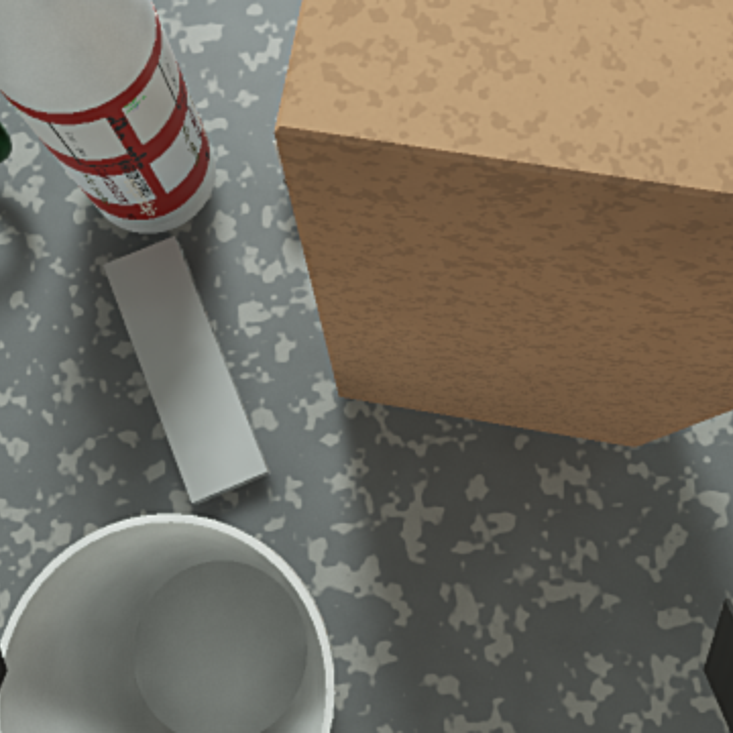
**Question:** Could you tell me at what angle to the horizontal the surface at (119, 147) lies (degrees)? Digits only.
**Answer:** 90

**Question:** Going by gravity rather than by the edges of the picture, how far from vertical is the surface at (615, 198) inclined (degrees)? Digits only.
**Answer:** 0

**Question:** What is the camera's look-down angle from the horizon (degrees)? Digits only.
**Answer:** 78

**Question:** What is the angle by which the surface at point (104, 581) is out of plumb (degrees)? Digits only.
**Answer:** 8

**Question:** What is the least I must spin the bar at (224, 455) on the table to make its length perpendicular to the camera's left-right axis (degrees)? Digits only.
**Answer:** 20

